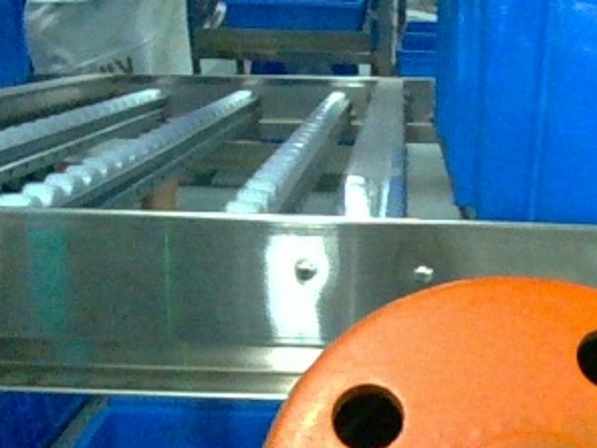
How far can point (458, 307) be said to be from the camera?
7.0 cm

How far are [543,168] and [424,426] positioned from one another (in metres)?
0.35

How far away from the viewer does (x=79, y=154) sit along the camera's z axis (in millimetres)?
997

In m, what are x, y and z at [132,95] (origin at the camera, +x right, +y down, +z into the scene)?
(-0.244, -0.186, 1.272)

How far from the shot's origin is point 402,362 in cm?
6.7

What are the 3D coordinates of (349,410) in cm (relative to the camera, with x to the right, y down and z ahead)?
(0.4, 1.6, 6.8)

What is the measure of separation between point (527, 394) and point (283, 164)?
63.9 cm

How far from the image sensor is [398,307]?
72 mm

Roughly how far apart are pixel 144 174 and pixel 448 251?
1.499 ft

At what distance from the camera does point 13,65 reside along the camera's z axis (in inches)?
51.91

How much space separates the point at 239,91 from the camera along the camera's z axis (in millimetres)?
1372

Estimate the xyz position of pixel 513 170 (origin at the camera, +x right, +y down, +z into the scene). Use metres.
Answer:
(0.104, -0.026, 0.395)

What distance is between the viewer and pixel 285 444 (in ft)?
0.22

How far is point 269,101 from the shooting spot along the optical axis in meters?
1.38

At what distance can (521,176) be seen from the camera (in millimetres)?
394
